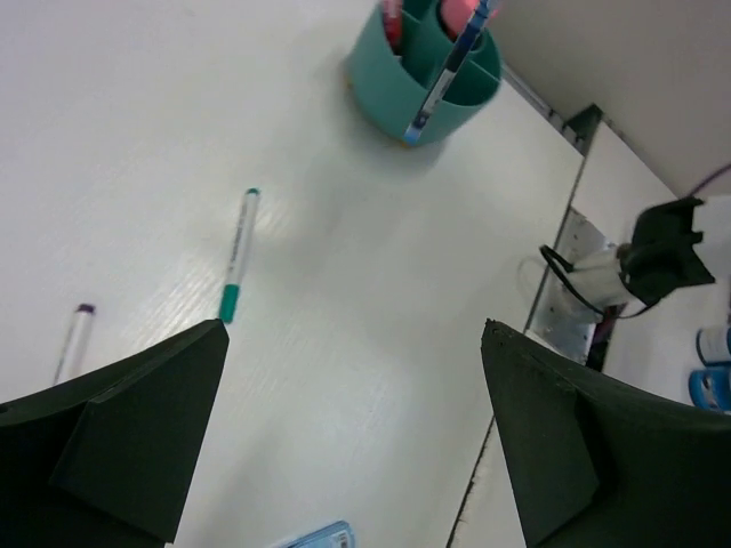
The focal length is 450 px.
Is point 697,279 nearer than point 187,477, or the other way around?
point 187,477

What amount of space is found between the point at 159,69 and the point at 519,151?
436mm

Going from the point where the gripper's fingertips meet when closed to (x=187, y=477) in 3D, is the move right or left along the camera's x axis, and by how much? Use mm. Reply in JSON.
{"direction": "left", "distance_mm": 43}

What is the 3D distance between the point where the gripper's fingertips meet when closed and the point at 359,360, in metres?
0.27

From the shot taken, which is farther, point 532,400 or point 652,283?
point 652,283

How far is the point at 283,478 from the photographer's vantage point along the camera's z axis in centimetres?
35.5

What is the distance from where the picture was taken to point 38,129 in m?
0.34

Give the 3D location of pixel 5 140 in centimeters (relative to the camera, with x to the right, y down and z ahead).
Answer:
(-27.1, -9.9, 33.0)

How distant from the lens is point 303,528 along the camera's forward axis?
0.35m

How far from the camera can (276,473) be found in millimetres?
354

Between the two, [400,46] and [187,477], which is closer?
[187,477]

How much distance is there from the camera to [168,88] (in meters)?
0.40

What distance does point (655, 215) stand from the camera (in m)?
0.46

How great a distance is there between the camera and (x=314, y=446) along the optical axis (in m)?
0.37

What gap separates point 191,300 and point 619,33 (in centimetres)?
65.3

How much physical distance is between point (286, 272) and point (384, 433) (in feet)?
0.56

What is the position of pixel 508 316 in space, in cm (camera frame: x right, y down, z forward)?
(15.8, 4.8, 50.9)

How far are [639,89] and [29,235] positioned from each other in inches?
30.12

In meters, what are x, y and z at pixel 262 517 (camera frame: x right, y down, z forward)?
(-0.083, 0.186, 0.340)

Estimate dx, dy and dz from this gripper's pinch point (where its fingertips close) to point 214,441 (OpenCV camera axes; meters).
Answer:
(-0.112, 0.109, 0.190)

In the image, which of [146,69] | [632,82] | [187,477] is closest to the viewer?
[187,477]

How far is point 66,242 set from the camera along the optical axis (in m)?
0.33

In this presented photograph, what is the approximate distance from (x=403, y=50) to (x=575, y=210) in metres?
0.33

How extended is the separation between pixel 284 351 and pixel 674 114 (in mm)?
665

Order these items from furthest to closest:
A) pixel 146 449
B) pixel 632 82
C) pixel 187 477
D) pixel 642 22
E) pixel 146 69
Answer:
pixel 632 82
pixel 642 22
pixel 146 69
pixel 187 477
pixel 146 449

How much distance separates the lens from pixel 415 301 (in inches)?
17.96

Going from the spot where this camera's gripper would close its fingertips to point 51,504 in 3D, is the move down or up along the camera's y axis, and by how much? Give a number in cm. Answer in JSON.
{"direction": "down", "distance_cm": 1.8}
